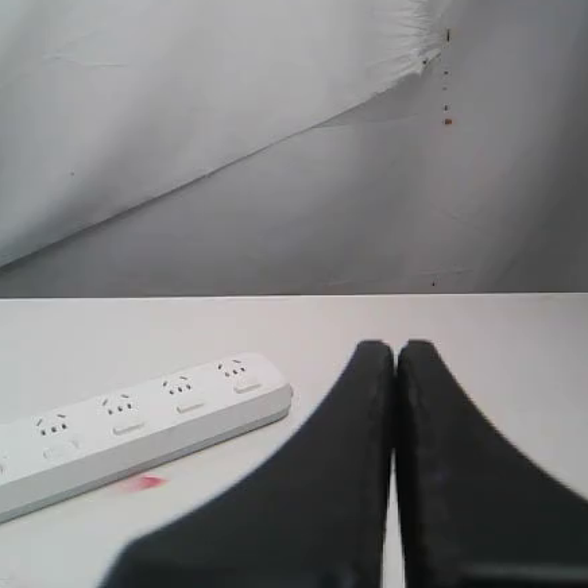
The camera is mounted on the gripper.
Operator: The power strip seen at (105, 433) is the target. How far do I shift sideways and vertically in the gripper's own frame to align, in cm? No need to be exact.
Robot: 19 cm left / 20 cm down.
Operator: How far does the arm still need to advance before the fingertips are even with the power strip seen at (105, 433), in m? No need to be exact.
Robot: Around 0.27 m.
